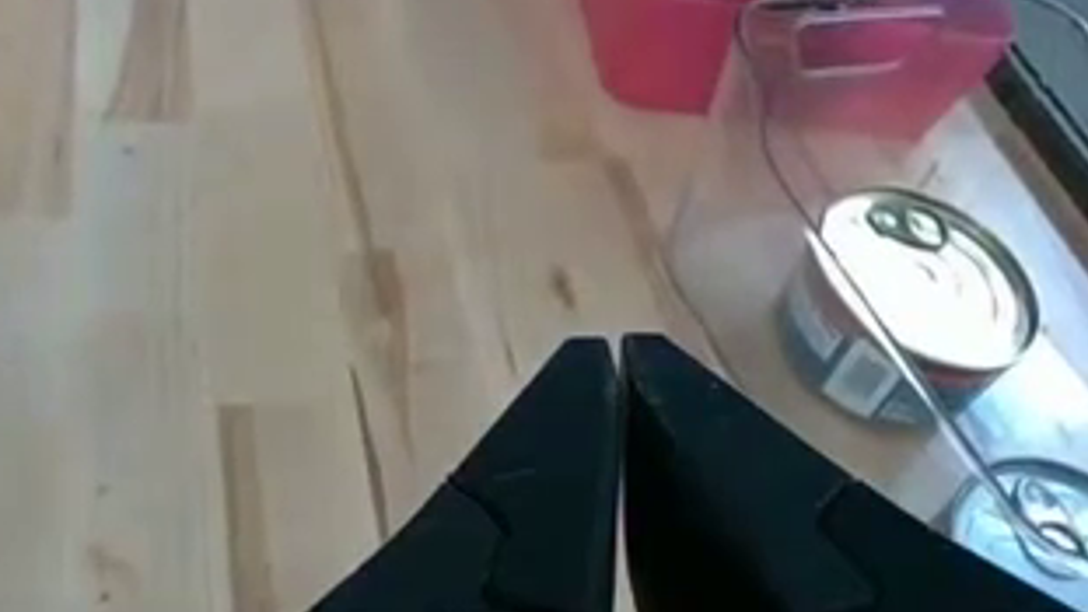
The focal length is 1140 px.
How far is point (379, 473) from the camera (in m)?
0.352
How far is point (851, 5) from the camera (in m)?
0.421
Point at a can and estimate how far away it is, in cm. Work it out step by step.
Location: (911, 285)
Opposite edges: (820, 227), (981, 388)
Size in pixels = √((981 - 820)² + (388 - 227)²) = 228 px
Real size ≈ 7.7 cm
Distance from the camera = focal length · real size / size in pixels = 1140 · 7.7 / 228 = 38.5 cm
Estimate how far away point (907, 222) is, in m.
0.432
